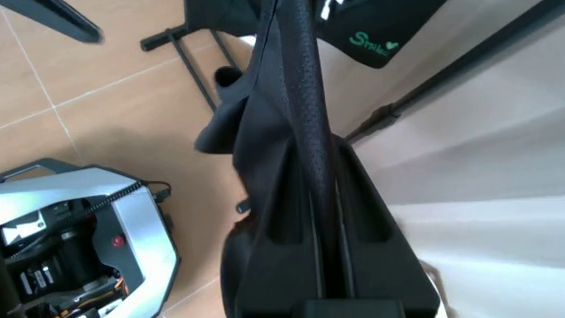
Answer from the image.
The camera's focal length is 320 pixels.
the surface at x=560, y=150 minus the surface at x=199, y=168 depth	-27.1 in
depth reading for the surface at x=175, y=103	47.3 in
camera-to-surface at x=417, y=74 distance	27.0 in
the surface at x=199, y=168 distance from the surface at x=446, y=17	36.2 in
